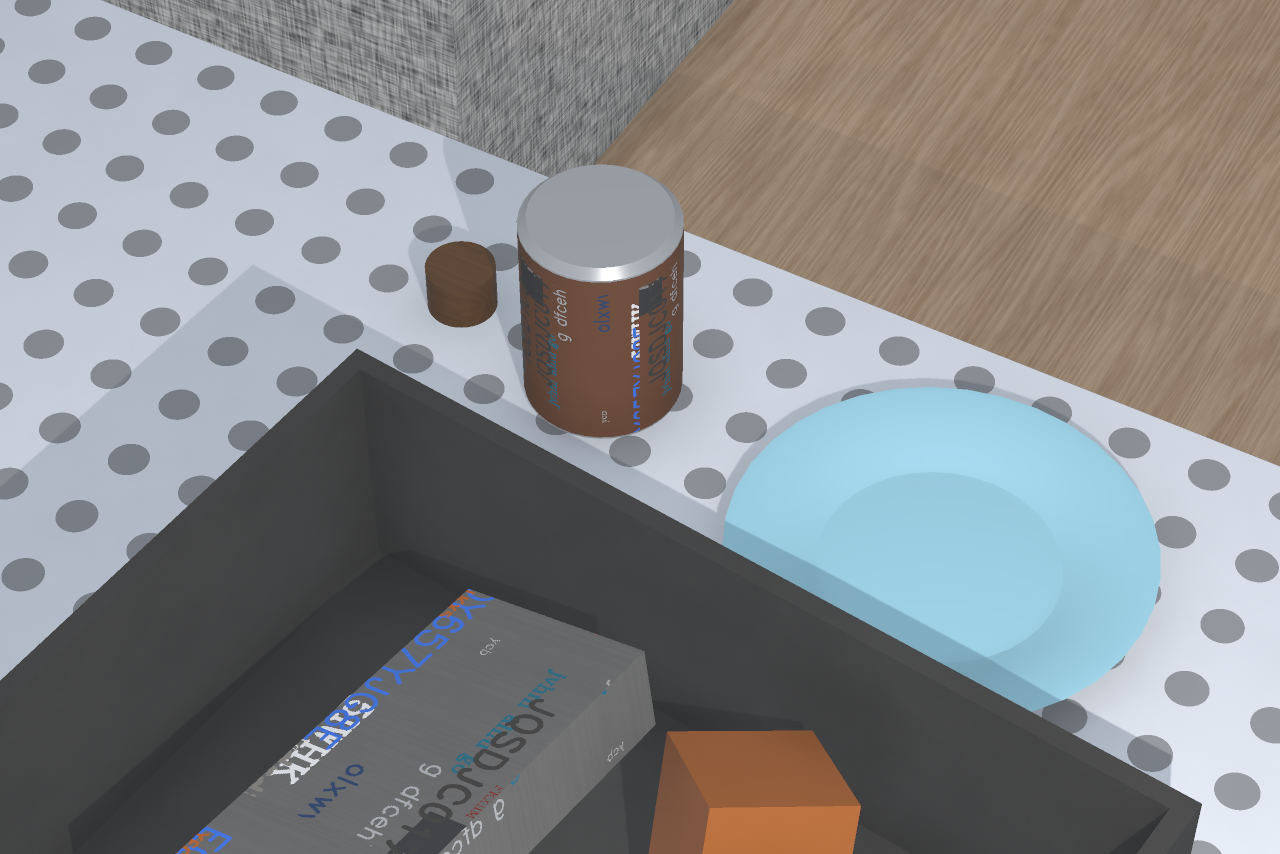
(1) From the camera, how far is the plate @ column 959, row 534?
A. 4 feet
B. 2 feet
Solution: A
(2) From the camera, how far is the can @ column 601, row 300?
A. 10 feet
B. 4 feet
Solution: B
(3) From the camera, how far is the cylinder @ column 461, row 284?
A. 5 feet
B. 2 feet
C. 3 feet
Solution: A
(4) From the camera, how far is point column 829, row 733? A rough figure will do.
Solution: 4 feet
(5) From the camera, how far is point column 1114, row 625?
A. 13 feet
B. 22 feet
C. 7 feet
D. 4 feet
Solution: D
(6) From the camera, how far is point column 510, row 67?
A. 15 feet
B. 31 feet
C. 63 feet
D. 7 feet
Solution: D
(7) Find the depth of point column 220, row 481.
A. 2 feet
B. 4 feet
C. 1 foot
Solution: B
